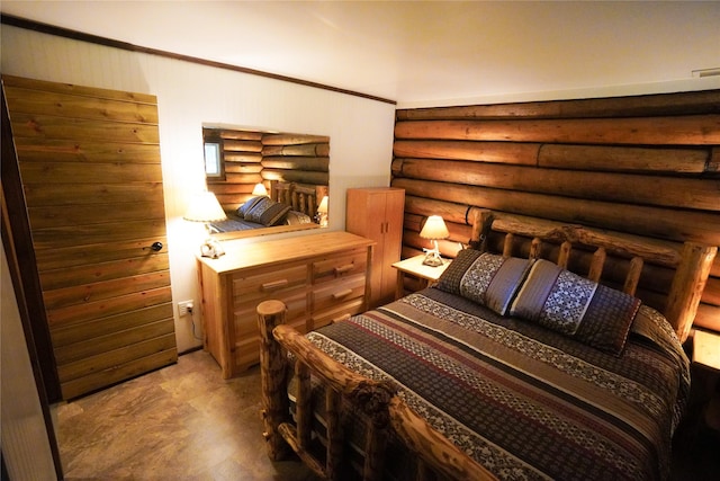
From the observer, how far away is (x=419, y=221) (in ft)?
12.3

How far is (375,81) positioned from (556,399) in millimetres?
2568

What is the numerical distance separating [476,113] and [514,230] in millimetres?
1211

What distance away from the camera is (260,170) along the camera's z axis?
112 inches

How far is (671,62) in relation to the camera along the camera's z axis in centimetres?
186

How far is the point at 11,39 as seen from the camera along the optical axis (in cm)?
174

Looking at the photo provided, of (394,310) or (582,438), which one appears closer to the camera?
(582,438)

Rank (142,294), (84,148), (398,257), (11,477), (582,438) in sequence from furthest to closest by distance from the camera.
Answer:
(398,257), (142,294), (84,148), (582,438), (11,477)

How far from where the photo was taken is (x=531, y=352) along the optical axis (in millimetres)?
1797

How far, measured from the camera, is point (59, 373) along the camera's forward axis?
2.11m

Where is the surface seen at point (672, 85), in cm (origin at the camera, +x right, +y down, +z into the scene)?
(202, -100, 213)

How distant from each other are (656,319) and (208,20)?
3071mm

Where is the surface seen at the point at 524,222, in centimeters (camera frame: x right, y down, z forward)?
(142, -16, 284)

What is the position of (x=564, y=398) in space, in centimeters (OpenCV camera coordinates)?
(90, 69, 145)

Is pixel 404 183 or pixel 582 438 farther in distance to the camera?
pixel 404 183

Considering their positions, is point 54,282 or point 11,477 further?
point 54,282

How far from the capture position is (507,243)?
2768 millimetres

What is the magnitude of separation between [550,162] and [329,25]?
6.80 ft

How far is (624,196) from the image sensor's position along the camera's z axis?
2.39 m

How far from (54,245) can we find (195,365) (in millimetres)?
1249

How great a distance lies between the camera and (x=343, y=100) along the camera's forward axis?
3.27m

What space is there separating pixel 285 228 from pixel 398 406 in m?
2.33

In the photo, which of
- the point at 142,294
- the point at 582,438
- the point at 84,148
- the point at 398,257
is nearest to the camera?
the point at 582,438
